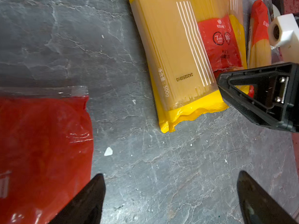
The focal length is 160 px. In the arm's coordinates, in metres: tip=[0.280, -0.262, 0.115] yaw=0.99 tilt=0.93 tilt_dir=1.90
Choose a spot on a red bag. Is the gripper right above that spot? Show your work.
Red bag: pixel (15, 144)
Going straight down, the gripper lands at: (105, 158)
Error right in the image ~ -0.072 m
Error up in the image ~ 0.020 m
Image right, in the arm's axes = (cos(yaw), sin(yaw)) = (cos(0.99), sin(0.99)) = (0.549, 0.836)
Image up, in the arm's axes = (-sin(yaw), cos(yaw)) = (-0.836, 0.549)
Move = error right * image right + error up * image up = -0.072 * (0.549, 0.836) + 0.020 * (-0.836, 0.549) = (-0.056, -0.049) m
New position = tip + move = (0.280, -0.262) + (-0.056, -0.049) = (0.224, -0.311) m
Length of the move = sqrt((-0.056)**2 + (-0.049)**2) = 0.074 m
Lined up (within 0.02 m)? 0.074 >= 0.02, so no
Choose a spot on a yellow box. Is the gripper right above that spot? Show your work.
Yellow box: pixel (174, 49)
Going straight down, the gripper lands at: (105, 158)
Error right in the image ~ 0.057 m
Error up in the image ~ 0.116 m
Image right, in the arm's axes = (cos(yaw), sin(yaw)) = (cos(0.99), sin(0.99)) = (0.549, 0.836)
Image up, in the arm's axes = (-sin(yaw), cos(yaw)) = (-0.836, 0.549)
Move = error right * image right + error up * image up = 0.057 * (0.549, 0.836) + 0.116 * (-0.836, 0.549) = (-0.066, 0.111) m
New position = tip + move = (0.280, -0.262) + (-0.066, 0.111) = (0.214, -0.151) m
Length of the move = sqrt((-0.066)**2 + 0.111**2) = 0.129 m
Lined up (within 0.02 m)? 0.129 >= 0.02, so no
